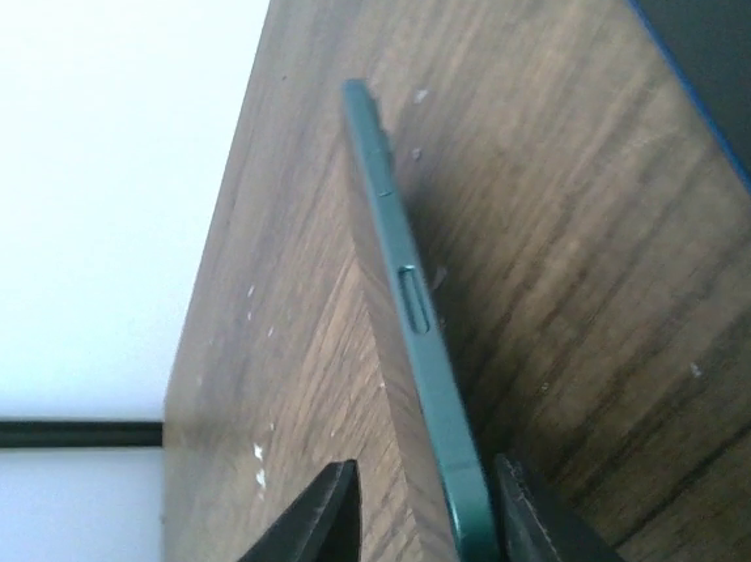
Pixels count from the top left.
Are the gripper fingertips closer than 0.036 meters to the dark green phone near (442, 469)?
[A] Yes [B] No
A

